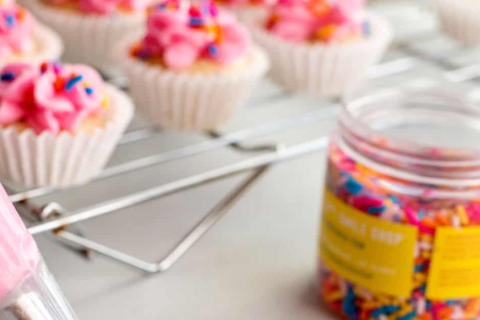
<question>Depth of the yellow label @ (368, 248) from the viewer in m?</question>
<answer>0.429</answer>
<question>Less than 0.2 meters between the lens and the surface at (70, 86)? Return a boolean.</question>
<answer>false</answer>
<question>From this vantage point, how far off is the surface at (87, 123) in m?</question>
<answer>0.472</answer>
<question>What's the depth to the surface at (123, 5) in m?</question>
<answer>0.578</answer>
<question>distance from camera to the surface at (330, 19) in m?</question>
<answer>0.551</answer>
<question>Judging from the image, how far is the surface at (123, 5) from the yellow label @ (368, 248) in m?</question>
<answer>0.183</answer>
